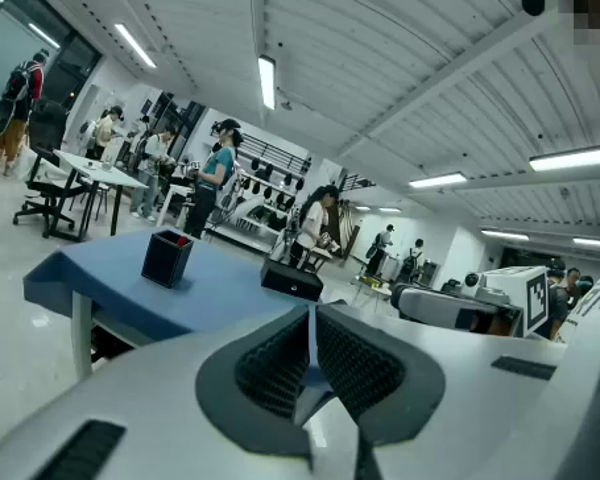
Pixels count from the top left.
* **the pen holder at x=168, y=257 camera depth:** 0.4 metres
* **Euclidean the spot at x=464, y=140–the pen holder at x=168, y=257:** 3.2 metres
* **distance camera to the spot at x=472, y=227:** 3.9 metres
